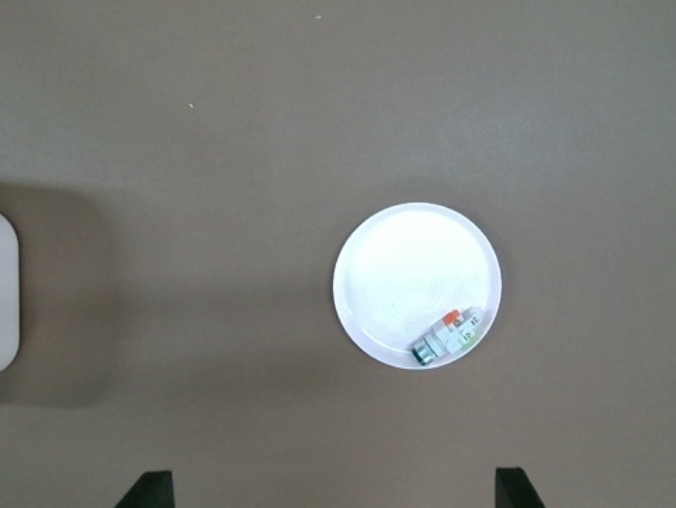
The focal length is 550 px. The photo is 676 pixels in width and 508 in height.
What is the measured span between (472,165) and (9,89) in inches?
20.37

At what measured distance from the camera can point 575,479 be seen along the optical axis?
612 mm

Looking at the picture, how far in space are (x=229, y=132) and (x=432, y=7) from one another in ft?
0.836

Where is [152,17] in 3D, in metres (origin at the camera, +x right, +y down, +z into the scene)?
(-0.198, -0.253, 0.607)

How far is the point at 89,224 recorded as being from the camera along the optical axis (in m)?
0.632

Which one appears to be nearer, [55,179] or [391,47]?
[391,47]

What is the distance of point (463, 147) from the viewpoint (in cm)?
59.2

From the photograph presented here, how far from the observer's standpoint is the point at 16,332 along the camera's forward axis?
63.1 cm

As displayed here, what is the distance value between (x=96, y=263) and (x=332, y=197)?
0.921 ft

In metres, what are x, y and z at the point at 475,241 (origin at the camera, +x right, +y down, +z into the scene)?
(0.153, -0.014, 0.595)

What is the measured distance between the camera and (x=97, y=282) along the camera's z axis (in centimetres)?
63.7

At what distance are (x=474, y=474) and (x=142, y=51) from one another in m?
0.608

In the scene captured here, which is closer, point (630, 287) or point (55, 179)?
point (630, 287)

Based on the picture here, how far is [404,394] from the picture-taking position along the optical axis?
621 millimetres

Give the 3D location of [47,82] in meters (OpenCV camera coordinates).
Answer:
(-0.318, -0.188, 0.623)

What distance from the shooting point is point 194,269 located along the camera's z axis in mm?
627

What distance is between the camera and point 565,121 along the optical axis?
581 millimetres

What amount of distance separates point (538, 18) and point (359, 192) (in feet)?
0.867

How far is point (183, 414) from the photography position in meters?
0.643

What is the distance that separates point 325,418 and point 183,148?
346 mm
